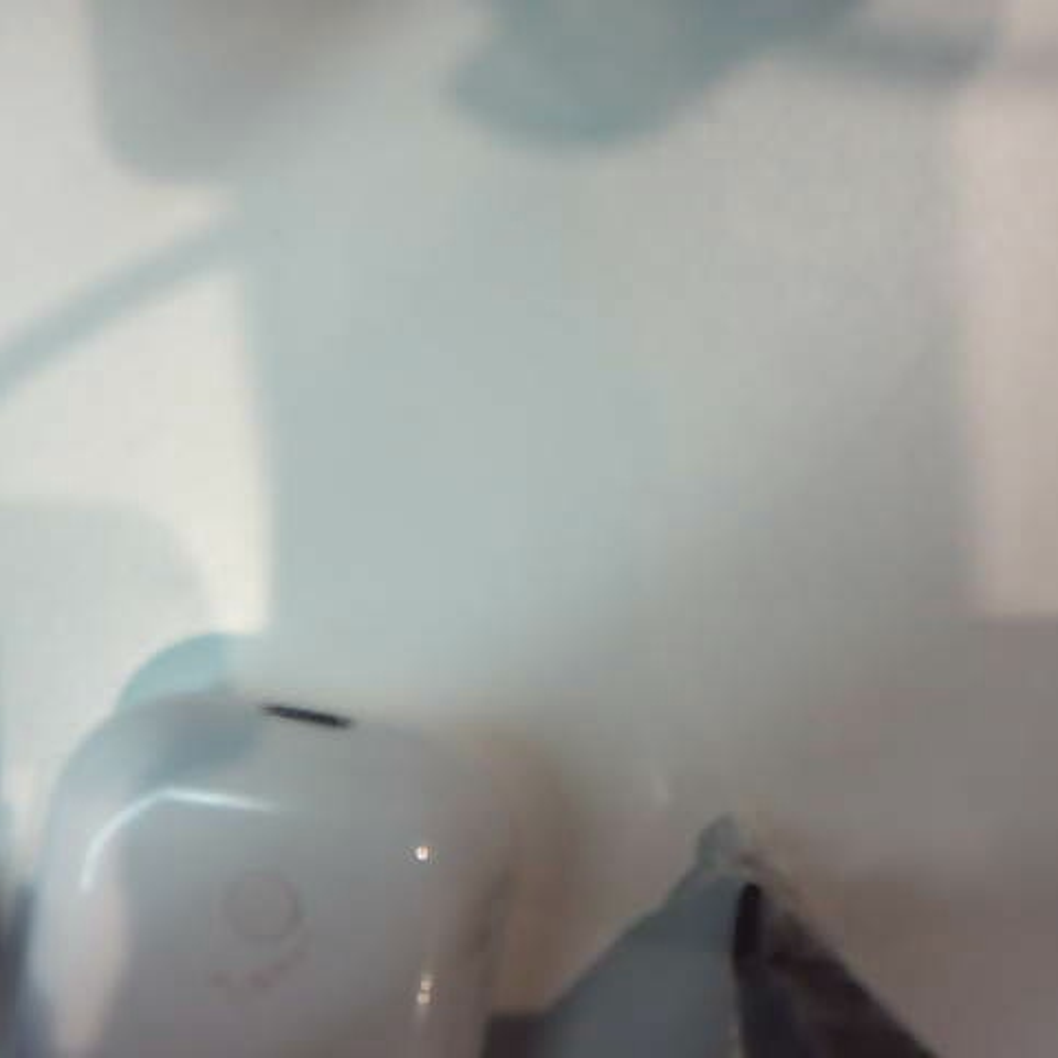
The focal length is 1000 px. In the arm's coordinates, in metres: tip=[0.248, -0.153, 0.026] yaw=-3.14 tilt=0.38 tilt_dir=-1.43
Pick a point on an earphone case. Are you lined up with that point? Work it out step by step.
Earphone case: at (270, 884)
Spot straight below the gripper: (341, 932)
Error right in the picture: about -0.005 m
Error up in the picture: about 0.009 m
Picture right, in the arm's axes = (cos(yaw), sin(yaw)) = (cos(-3.14), sin(-3.14)) = (-1.000, -0.002)
Picture up, in the arm's axes = (-sin(yaw), cos(yaw)) = (0.002, -1.000)
Move = error right * picture right + error up * picture up = -0.005 * (-1.000, -0.002) + 0.009 * (0.002, -1.000) = (0.005, -0.009) m
New position = tip + move = (0.248, -0.153) + (0.005, -0.009) = (0.253, -0.162) m
Distance to move = sqrt(0.005^2 + (-0.009)^2) = 0.010 m
Lined up (within 0.02 m)? 0.010 < 0.02, so yes
